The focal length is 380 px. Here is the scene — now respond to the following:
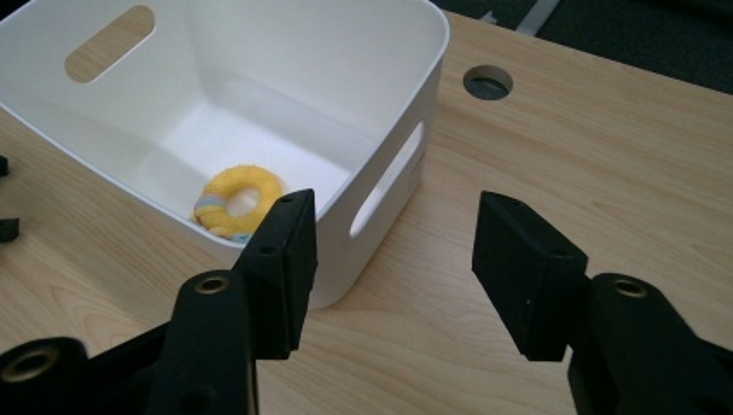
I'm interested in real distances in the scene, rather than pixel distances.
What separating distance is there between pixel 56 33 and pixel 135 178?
0.125m

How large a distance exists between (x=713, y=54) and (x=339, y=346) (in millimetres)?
1645

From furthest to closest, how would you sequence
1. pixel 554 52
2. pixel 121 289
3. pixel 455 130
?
pixel 554 52
pixel 455 130
pixel 121 289

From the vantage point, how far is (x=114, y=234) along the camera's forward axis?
32.9cm

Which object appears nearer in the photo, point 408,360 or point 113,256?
point 408,360

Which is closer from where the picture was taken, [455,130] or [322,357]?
[322,357]

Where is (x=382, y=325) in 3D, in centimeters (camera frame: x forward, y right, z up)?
(27.7, 1.3, -8.8)

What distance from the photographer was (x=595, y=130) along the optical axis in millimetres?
346

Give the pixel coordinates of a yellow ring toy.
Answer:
(241, 197)

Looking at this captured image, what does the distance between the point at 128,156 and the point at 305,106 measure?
16.7cm

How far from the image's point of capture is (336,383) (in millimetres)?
262

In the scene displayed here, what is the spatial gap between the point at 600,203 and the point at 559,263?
11.39 inches

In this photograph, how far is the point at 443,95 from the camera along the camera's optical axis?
377 millimetres

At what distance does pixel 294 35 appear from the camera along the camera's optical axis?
0.315 metres

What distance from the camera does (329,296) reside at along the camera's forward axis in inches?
9.64

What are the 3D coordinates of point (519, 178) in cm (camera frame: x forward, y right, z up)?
(32.8, 13.4, 2.5)

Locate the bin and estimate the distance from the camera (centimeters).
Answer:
(286, 52), 33.8 centimeters

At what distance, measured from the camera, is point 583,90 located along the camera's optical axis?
369 millimetres

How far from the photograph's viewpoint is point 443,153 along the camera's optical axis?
1.134ft
